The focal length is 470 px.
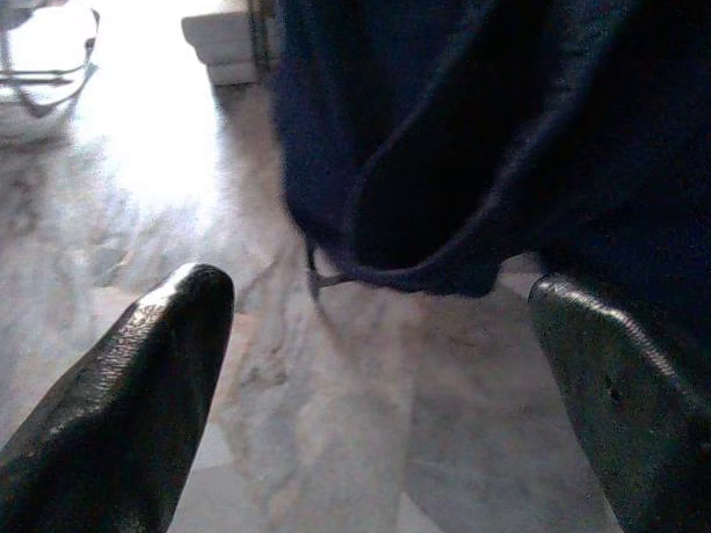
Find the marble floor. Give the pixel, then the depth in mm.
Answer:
(331, 426), 744 mm

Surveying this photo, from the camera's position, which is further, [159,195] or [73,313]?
[159,195]

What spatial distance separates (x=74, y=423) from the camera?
5.6 cm

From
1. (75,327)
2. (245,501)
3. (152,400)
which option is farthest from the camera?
(75,327)

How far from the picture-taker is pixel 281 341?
834 millimetres

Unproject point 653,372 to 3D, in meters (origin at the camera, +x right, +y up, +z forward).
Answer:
(0.041, -0.015, 0.064)

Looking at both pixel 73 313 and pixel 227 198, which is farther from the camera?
pixel 227 198

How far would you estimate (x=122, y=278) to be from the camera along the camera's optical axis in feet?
2.960

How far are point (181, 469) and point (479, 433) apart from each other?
750 millimetres

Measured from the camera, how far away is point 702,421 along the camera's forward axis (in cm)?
5.7

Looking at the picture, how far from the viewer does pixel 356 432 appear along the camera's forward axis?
2.428 ft

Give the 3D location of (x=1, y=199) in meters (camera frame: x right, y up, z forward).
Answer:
(-0.778, 0.147, 1.031)

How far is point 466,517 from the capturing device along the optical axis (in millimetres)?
668

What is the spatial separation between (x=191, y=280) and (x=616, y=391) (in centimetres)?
7.3

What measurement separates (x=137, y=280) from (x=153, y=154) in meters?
0.394

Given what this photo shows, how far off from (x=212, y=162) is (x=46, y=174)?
1.242ft

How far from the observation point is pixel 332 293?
0.899m

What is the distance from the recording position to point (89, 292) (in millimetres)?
882
